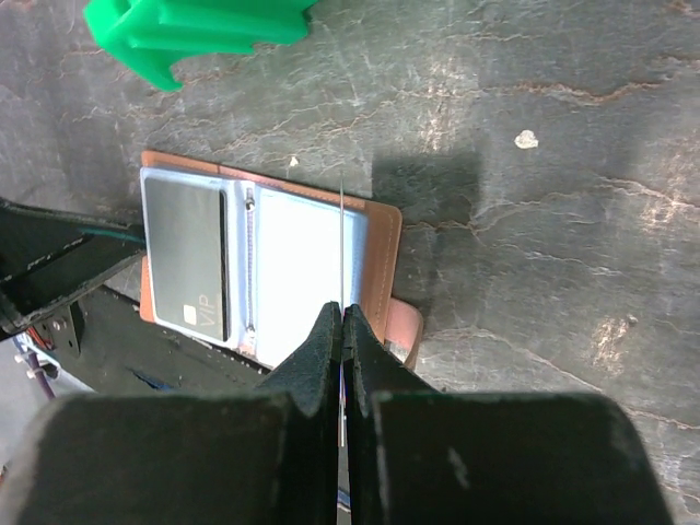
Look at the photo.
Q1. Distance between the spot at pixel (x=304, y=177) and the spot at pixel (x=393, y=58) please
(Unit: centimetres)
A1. 6.4 centimetres.

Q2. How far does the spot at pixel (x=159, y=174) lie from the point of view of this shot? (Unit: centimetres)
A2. 22.8 centimetres.

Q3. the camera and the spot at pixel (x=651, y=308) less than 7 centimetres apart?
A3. No.

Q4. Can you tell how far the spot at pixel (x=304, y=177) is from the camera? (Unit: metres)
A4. 0.194 metres.

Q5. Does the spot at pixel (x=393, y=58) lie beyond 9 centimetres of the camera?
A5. Yes.

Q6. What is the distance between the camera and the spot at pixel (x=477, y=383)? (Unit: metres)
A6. 0.184 metres.

